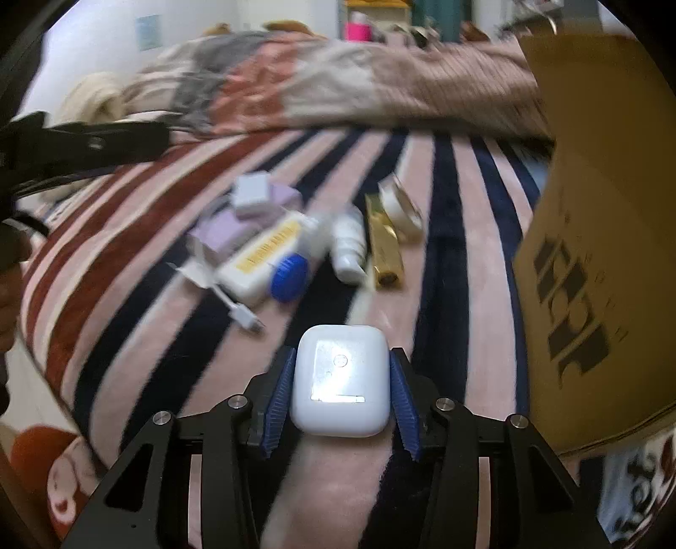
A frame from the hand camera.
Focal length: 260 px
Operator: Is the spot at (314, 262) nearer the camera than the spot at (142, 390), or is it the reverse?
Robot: spot at (142, 390)
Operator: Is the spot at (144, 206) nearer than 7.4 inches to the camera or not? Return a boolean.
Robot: False
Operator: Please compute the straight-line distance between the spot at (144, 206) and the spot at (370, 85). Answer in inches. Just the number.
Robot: 14.7
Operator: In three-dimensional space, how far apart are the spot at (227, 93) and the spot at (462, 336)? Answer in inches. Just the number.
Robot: 21.1
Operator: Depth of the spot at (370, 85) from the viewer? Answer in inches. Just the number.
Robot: 12.6
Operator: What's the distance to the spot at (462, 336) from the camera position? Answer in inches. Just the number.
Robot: 5.4
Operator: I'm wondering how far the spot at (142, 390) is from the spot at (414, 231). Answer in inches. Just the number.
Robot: 8.3
